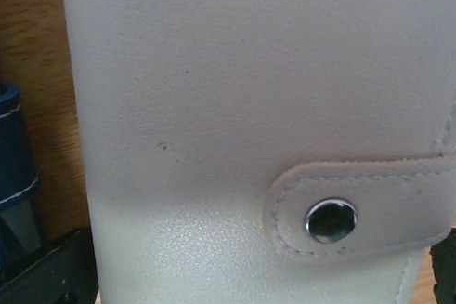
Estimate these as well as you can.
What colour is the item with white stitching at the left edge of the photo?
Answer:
Dark blue
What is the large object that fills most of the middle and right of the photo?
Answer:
It is a pale, leather-like wallet or case with a strap closure.
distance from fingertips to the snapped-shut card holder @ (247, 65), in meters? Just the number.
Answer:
0.057
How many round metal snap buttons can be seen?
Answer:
One
